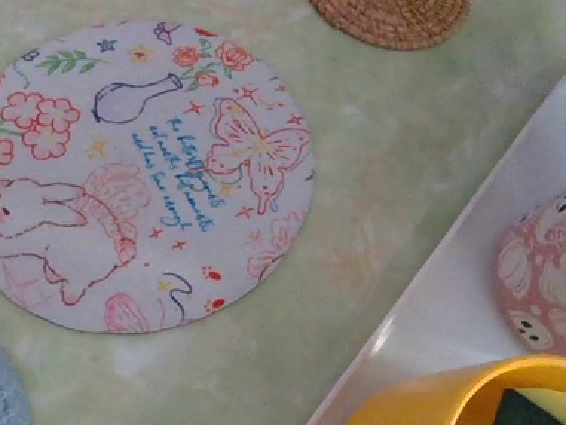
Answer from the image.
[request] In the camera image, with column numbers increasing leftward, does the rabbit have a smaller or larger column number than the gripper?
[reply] Larger.
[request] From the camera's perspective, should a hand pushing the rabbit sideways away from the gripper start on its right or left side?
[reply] Right.
